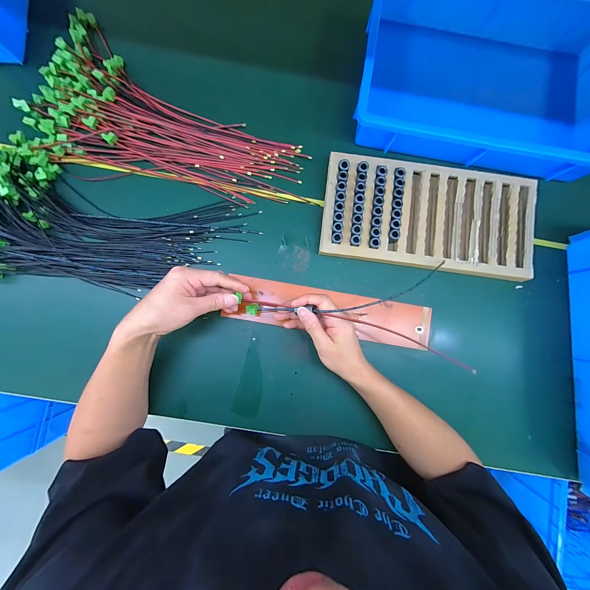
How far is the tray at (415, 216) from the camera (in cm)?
43.3
